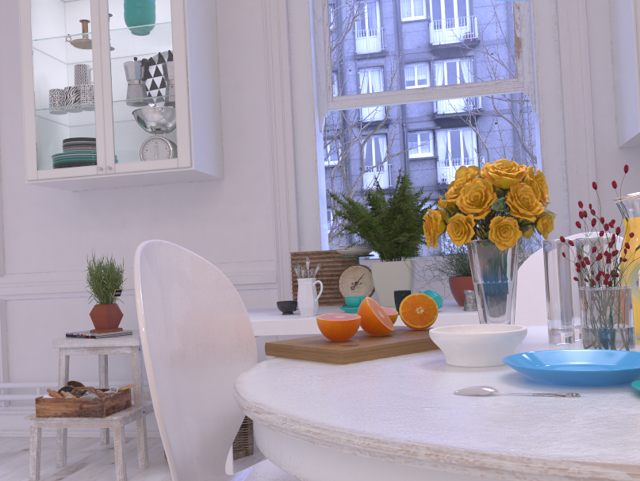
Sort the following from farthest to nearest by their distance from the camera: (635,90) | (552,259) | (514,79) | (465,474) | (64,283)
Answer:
(64,283) > (514,79) > (635,90) > (552,259) > (465,474)

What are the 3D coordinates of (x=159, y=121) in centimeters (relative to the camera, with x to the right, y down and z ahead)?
(-71, -52, 307)

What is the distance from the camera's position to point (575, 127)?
310cm

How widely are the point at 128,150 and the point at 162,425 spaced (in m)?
2.40

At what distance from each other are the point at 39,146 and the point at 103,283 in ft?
2.42

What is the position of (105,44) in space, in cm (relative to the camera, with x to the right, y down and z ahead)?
(-96, -87, 313)

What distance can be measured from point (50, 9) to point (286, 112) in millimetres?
1167

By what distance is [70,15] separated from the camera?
125 inches

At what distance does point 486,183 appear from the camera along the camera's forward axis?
1.28 metres

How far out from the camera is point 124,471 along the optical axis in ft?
8.77

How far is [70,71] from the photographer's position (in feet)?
10.4

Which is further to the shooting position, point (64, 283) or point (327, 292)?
point (64, 283)

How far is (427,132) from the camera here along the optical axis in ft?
21.5

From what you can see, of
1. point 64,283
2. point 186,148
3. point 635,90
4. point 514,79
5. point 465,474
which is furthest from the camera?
point 64,283

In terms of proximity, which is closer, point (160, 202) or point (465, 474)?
point (465, 474)

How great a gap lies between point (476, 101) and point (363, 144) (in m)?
1.92

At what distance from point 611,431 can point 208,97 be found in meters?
2.89

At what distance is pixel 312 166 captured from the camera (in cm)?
337

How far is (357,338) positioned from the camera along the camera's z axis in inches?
50.7

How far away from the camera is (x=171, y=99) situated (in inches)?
121

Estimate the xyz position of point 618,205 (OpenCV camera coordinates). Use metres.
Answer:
(0.52, -0.06, 1.24)

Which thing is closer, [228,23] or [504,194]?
[504,194]

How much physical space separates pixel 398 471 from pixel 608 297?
54 cm
